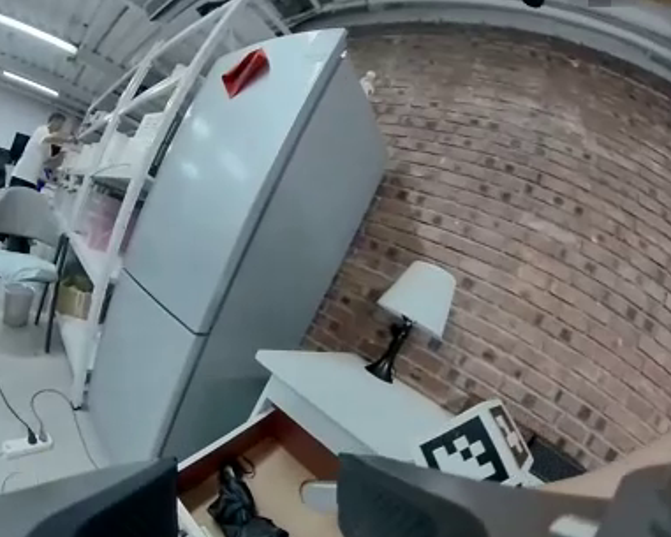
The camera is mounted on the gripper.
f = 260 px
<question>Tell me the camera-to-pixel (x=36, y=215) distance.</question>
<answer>That's 35.8 inches.</answer>
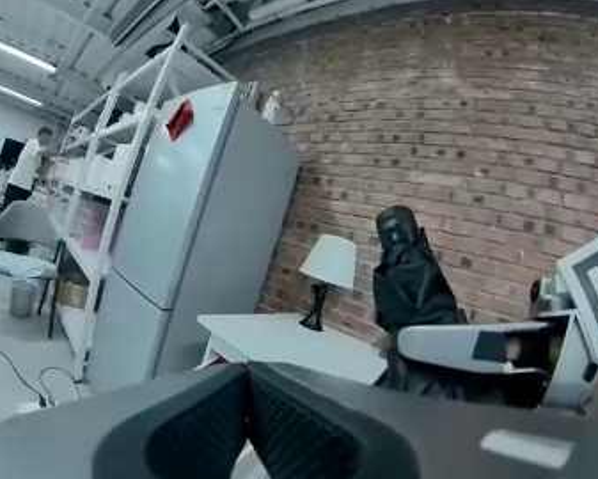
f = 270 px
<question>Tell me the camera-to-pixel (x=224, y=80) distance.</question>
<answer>That's 58.6 inches.</answer>
